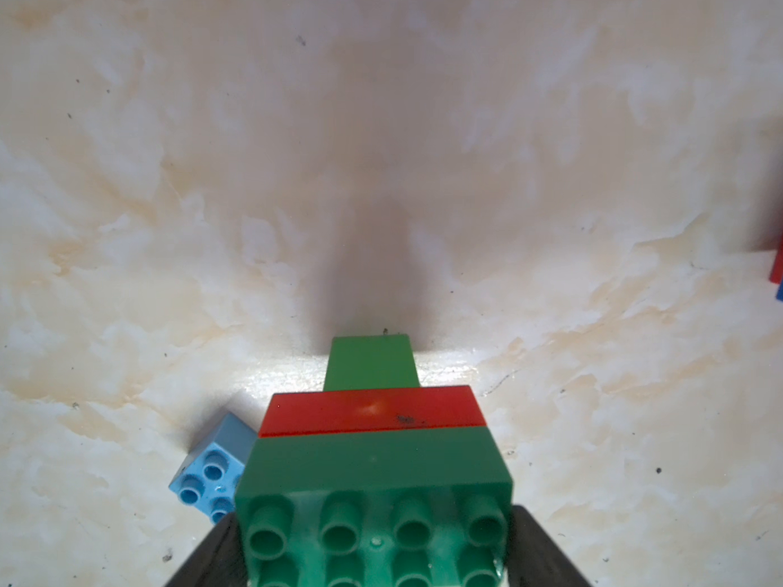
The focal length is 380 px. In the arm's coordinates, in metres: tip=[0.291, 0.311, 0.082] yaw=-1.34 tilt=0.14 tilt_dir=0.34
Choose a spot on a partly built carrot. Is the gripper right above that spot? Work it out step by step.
Partly built carrot: pixel (372, 409)
Where the gripper would land: (380, 535)
Gap right in the picture ≈ -0.003 m
Gap up in the picture ≈ 0.023 m
Picture right, in the arm's axes = (cos(yaw), sin(yaw)) = (cos(-1.34), sin(-1.34)) = (0.229, -0.973)
Picture up, in the arm's axes = (-sin(yaw), cos(yaw)) = (0.973, 0.229)
Move = gap right × picture right + gap up × picture up = -0.003 × (0.229, -0.973) + 0.023 × (0.973, 0.229) = (0.022, 0.008) m
Goal = tip + move = (0.291, 0.311) + (0.022, 0.008) = (0.313, 0.319) m
Length of the move = √(0.022² + 0.008²) = 0.023 m
Lined up (within 0.02 m)? 0.023 ≥ 0.02, so no
